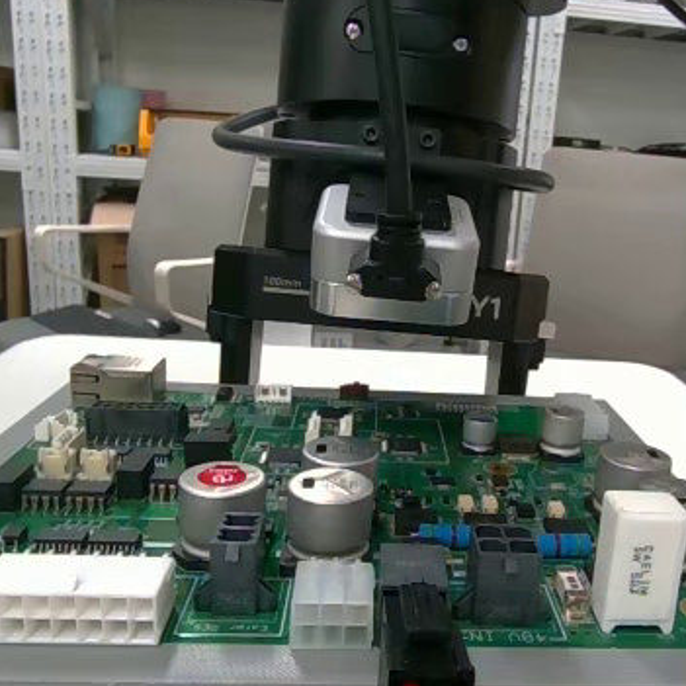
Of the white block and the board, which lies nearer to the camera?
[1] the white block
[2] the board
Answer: 1
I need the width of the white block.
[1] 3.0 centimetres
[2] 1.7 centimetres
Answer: 2
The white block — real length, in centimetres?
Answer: 2.6 centimetres
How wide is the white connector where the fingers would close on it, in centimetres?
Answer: 1.4 centimetres
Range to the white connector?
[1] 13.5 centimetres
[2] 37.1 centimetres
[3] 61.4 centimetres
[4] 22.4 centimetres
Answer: 1
